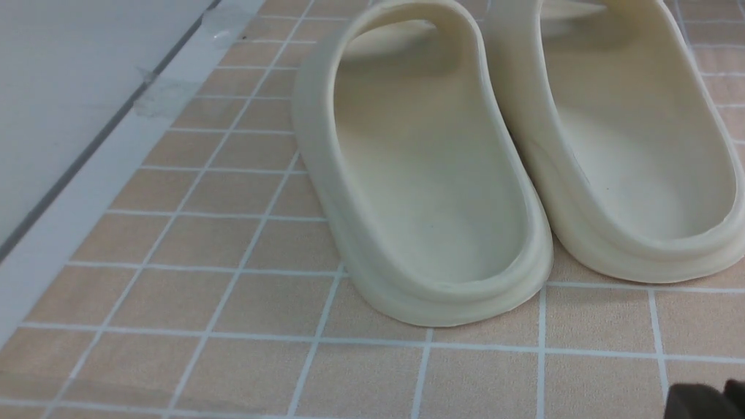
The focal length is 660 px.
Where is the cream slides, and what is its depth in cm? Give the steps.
Location: (441, 161)
Edges: (320, 200), (508, 133)
Apparent size = sqrt((508 - 320)^2 + (200 - 133)^2) = 200 px
Real size: about 9.5 cm
Depth = focal length * real size / apparent size = 660 * 9.5 / 200 = 31.4 cm
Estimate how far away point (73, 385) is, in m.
0.271
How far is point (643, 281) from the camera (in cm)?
30.0
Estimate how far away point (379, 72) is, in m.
0.378
